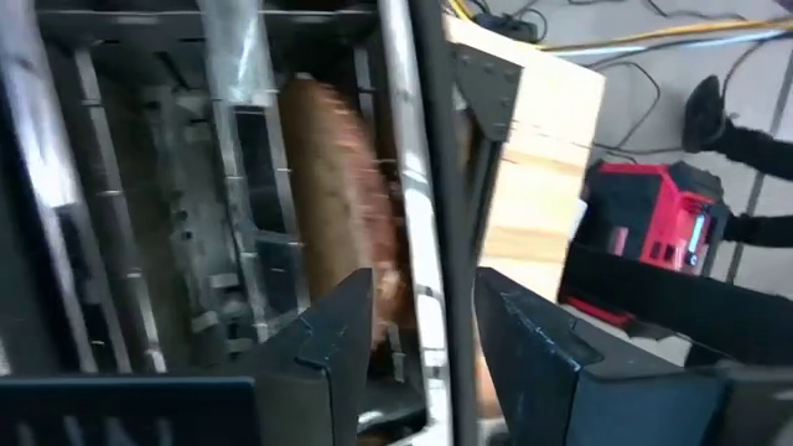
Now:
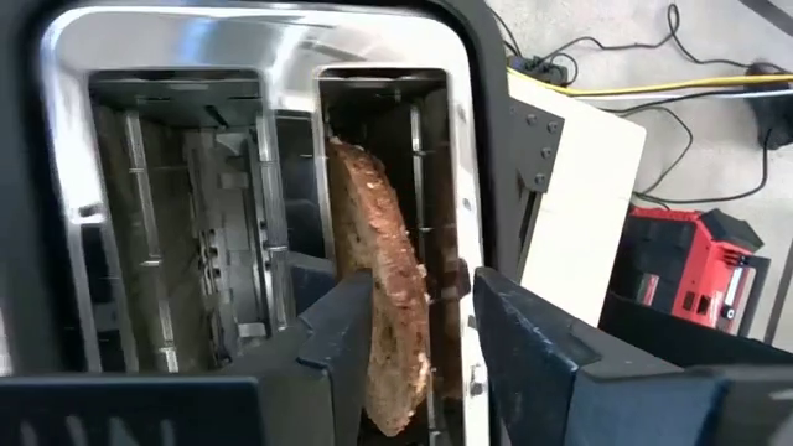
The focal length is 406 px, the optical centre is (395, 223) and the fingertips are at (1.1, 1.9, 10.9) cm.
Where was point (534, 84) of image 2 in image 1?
[496, 36]
